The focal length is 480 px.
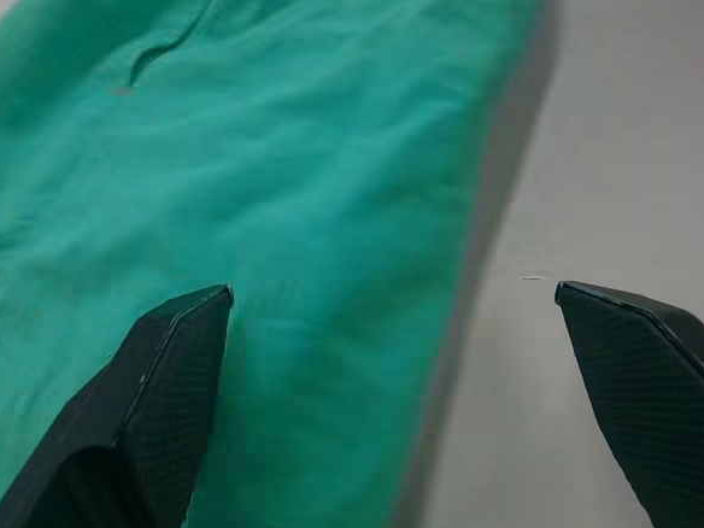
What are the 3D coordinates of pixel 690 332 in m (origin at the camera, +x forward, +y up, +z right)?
(0.072, -0.010, 0.051)

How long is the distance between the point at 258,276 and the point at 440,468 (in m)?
0.061

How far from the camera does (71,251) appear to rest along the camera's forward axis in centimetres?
13.6

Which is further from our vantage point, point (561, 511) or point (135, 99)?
point (135, 99)

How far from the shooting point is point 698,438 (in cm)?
6.5

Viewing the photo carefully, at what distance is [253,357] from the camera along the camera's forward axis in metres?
0.100

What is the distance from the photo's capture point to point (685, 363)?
68 mm

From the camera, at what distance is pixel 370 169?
0.395ft

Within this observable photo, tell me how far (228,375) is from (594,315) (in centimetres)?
7.3

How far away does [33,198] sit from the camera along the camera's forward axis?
0.445ft

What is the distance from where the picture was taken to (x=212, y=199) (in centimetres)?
12.8

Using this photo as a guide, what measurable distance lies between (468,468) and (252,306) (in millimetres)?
62

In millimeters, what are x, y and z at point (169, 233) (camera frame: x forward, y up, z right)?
(131, 9, -51)

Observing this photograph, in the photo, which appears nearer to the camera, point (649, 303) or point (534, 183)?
point (649, 303)

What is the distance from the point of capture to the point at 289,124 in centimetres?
13.0

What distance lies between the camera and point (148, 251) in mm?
132

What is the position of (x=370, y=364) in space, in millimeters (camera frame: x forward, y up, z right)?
(101, -21, 4)

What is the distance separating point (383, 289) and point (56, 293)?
0.318ft

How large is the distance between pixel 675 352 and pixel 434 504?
0.198 ft

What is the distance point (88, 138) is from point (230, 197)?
0.189 feet

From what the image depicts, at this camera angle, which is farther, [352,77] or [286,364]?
[352,77]
